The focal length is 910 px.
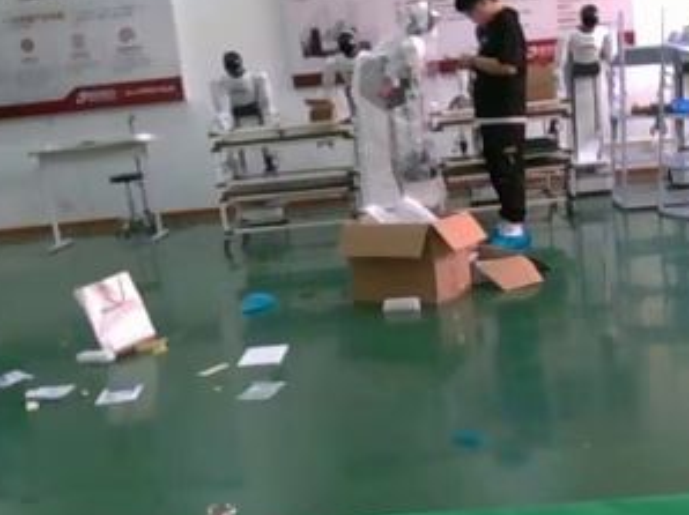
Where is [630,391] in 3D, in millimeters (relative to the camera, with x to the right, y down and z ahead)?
(990, 462, 3041)

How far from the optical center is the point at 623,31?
587.4 centimetres

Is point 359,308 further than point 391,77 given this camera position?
No

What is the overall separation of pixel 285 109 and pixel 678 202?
2.678 meters

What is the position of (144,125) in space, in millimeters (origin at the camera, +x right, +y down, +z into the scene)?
(-1300, -850, 6249)

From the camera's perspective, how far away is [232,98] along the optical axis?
6186mm

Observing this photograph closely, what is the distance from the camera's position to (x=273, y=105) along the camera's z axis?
615.8cm

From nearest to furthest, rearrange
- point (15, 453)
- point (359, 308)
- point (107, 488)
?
point (107, 488) → point (15, 453) → point (359, 308)

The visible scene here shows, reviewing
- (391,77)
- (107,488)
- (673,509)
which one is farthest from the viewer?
(391,77)

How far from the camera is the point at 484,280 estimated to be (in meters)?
4.605

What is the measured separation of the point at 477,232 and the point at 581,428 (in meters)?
1.614

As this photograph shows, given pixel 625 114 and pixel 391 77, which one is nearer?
pixel 391 77

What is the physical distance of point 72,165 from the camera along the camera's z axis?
6.234m

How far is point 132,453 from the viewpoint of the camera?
2.953 m

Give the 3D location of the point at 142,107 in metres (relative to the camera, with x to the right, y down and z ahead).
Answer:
(-1.299, -0.960, 6.188)

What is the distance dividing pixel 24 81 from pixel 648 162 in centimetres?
405.4

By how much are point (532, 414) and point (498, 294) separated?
4.888ft

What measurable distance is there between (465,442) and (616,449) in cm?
45.9

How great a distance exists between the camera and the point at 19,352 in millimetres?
4155

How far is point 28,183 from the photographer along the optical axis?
20.471 ft

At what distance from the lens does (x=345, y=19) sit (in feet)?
19.729

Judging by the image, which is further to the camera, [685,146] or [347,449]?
[685,146]

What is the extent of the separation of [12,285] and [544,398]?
351.4cm
